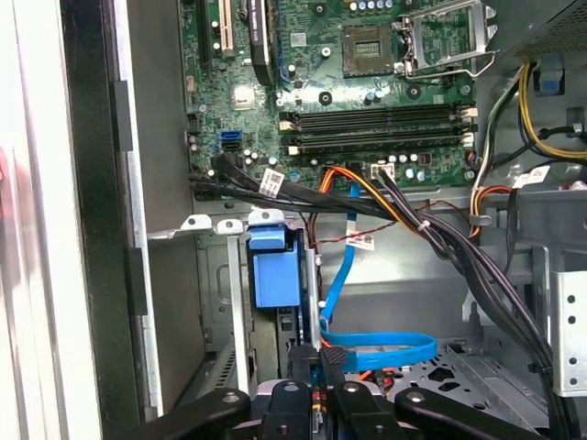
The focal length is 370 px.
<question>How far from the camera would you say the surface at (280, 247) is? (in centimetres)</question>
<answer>Approximately 17.3 cm.</answer>
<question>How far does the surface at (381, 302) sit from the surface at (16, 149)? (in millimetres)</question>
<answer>Approximately 371 mm.</answer>
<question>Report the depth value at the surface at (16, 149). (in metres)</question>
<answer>Approximately 0.340 m.</answer>
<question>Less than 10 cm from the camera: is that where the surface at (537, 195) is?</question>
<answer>No.</answer>
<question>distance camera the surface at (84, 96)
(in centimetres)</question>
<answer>Approximately 15.8 cm.</answer>
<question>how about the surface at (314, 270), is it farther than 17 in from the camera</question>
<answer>No.</answer>
